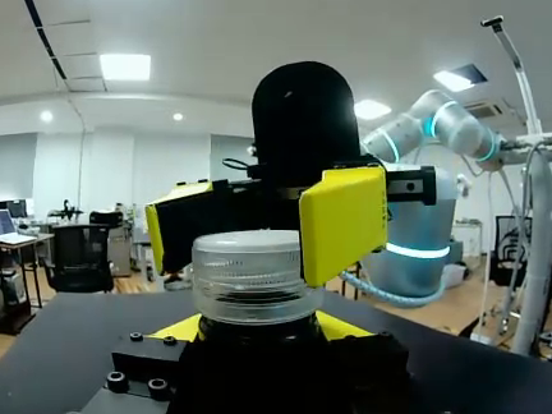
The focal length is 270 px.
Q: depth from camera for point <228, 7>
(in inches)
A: 65.7 in
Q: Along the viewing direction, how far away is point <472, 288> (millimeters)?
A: 3125 mm
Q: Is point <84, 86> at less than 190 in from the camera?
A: yes
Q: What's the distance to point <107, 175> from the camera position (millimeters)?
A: 3941 mm
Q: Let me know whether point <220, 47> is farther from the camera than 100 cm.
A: yes
